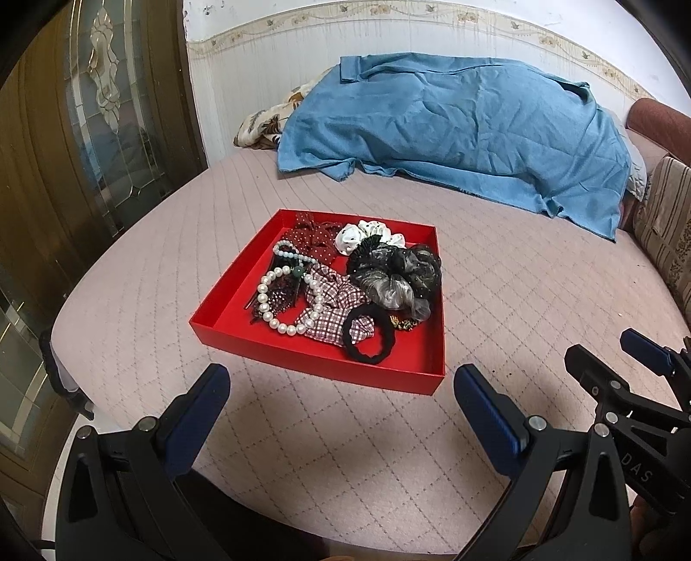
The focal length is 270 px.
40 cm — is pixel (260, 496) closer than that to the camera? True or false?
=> true
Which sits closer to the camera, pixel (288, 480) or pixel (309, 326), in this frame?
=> pixel (288, 480)
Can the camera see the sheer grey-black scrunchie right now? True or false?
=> true
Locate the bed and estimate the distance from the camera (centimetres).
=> (497, 302), 29.2 cm
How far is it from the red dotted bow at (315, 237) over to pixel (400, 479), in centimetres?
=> about 28.3 cm
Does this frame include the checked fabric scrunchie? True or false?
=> true
